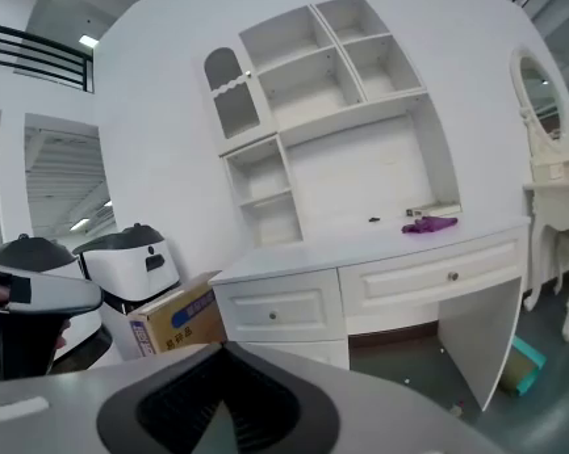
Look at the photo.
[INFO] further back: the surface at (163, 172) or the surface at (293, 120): the surface at (163, 172)
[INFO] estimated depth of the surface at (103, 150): 139 centimeters
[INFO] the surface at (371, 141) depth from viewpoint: 102 centimeters
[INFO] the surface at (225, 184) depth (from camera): 116 centimeters
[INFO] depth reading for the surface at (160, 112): 120 centimeters
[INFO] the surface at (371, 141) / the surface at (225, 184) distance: 84 centimeters
